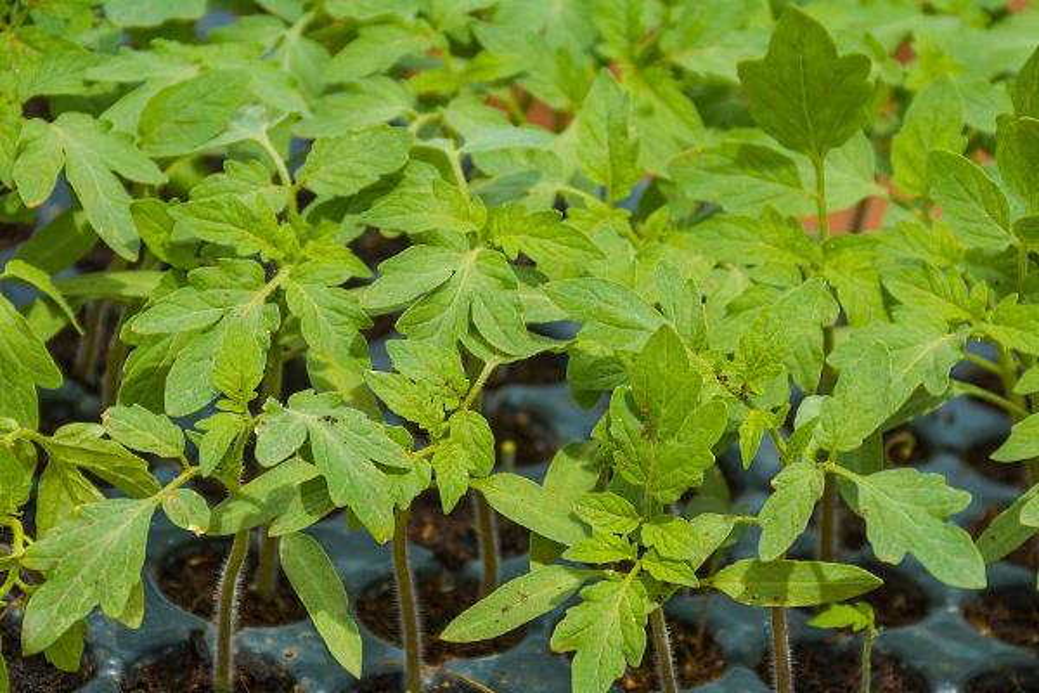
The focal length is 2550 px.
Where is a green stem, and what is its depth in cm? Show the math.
Position in the image: (487, 544)
Edges: (482, 494), (490, 591)
Size in pixels = √((490 - 482)² + (591 - 494)²) = 97 px
True size ≈ 2.3 cm
Depth = focal length × true size / size in pixels = 2550 × 2.3 / 97 = 60.5 cm
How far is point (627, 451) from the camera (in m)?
0.529
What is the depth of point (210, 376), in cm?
53.3
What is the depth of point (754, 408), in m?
0.544
